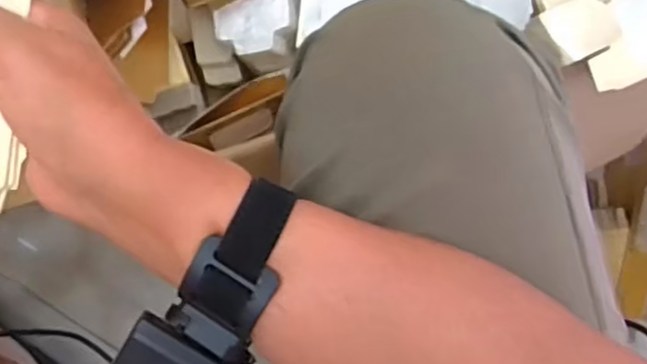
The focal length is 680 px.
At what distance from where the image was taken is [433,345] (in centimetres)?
27.1

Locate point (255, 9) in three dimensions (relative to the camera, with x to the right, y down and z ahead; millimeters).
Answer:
(-65, -162, 625)

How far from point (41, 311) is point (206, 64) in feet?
1.09

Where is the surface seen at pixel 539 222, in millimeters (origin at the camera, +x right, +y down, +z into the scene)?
(98, 18, 324)

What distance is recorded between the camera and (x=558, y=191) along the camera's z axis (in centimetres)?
32.8

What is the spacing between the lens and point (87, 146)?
268 millimetres

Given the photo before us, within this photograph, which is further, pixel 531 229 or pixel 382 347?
pixel 531 229

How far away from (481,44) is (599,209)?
51.4 cm

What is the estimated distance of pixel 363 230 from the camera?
0.29 meters

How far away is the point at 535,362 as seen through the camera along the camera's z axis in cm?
27.2

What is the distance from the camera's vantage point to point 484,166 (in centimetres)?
31.7

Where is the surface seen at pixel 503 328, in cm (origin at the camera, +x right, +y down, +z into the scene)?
(6.9, 5.6, 27.6)

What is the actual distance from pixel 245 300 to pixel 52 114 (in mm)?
109

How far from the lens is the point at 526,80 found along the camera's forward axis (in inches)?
12.58

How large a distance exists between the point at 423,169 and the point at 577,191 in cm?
8.1

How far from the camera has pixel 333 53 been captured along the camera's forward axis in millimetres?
341

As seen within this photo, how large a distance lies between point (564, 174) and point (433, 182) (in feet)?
0.22

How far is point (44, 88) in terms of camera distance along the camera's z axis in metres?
0.27

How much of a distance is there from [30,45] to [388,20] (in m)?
0.17
